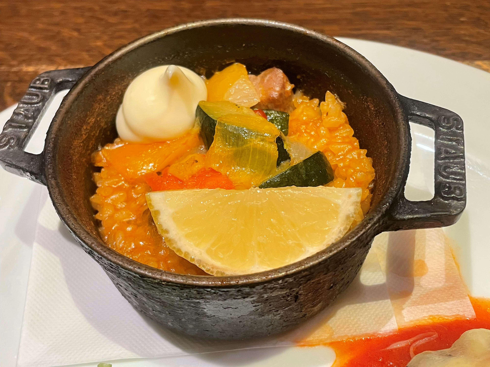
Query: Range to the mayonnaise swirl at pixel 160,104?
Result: 194 mm
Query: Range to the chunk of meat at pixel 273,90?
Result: 208 mm
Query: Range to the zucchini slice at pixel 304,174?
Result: 182 mm
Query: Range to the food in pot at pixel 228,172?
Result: 187 mm
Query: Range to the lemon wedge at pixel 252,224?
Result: 167 mm
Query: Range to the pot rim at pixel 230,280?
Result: 150 mm
